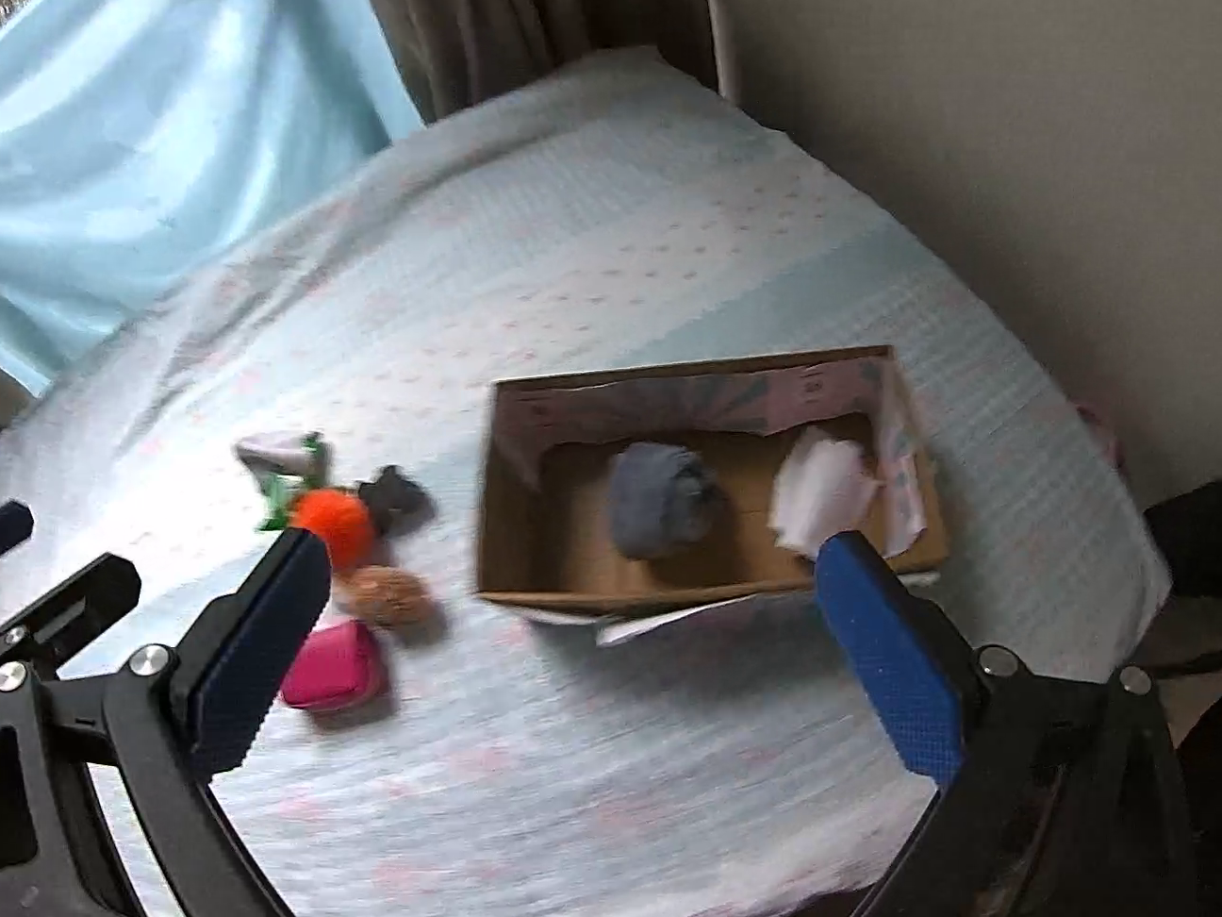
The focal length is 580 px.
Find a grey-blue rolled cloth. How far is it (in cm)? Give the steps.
Pixel: (661, 496)
Endpoints: (665, 443), (665, 556)
Size in pixels = 556 - 443 = 113 px
Physical size ≈ 8.2 cm
Distance from the camera = focal length × physical size / size in pixels = 580 × 8.2 / 113 = 42.1 cm
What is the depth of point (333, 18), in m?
0.824
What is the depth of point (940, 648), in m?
0.070
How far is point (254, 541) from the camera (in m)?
0.527
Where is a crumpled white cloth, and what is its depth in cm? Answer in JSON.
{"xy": [822, 491], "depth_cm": 39.2}
